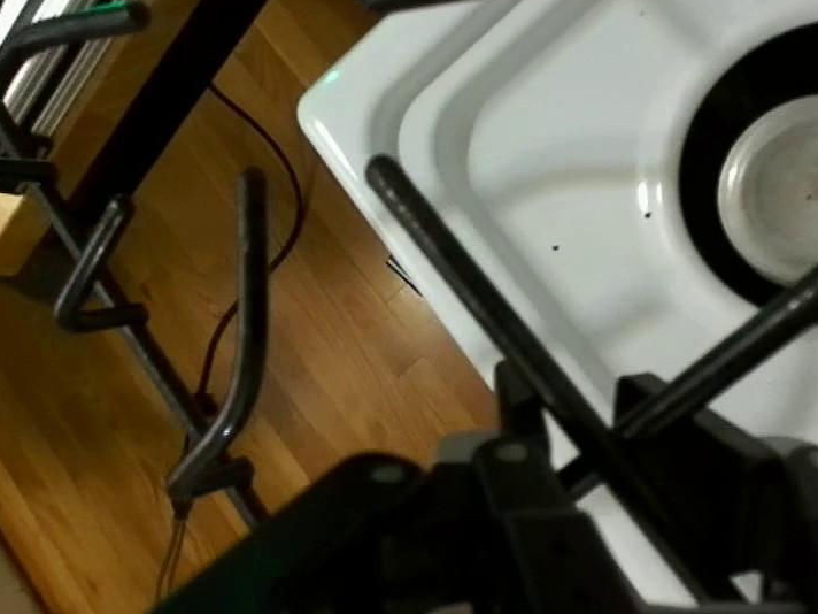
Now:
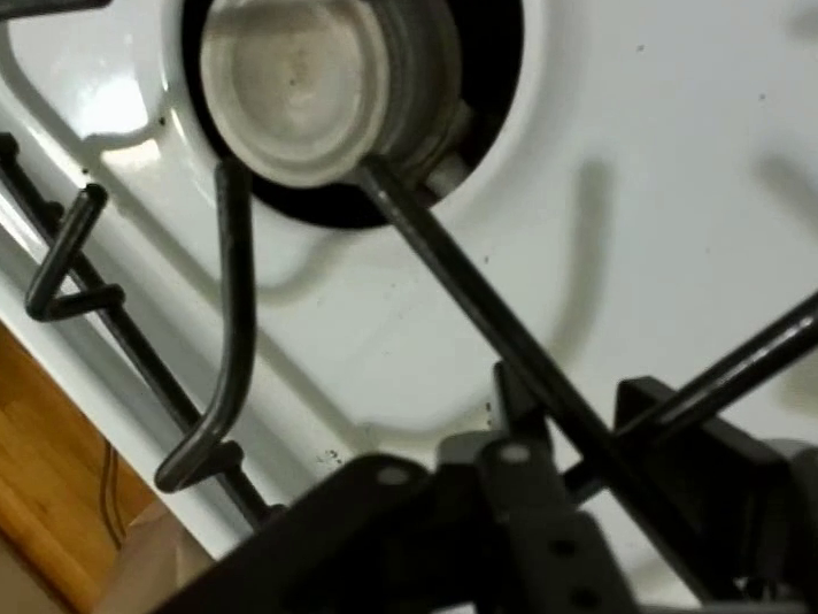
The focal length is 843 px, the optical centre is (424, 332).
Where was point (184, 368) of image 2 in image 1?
hidden
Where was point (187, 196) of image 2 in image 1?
[654, 281]
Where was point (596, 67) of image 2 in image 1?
out of view
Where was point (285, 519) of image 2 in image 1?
on the gripper
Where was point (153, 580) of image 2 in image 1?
out of view
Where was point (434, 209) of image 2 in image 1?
out of view
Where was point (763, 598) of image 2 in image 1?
on the gripper
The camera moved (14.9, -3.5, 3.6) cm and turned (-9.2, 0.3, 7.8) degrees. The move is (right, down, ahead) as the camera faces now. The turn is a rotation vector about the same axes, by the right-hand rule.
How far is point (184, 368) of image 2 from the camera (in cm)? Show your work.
Match in image 1: hidden, so can't triangulate
Depth ≈ 27.0 cm
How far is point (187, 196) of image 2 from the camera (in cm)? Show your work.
Match in image 1: (654, 281)
Lens distortion: small
Corrected for the turn = (654, 281) rotated by (9.2, -0.3, -7.8) degrees = (637, 112)
Disparity in x = 637 - 187 = 450 px
Pixels from centre = 637 - 424 = 213 px
Depth = (focal length × move right - pixels from centre × move ahead) / disparity = (843 × 14.9 - 213 × 3.6) / 450 = (12560.7 - 766.8) / 450 = 11793.9 / 450 = 26.2 cm
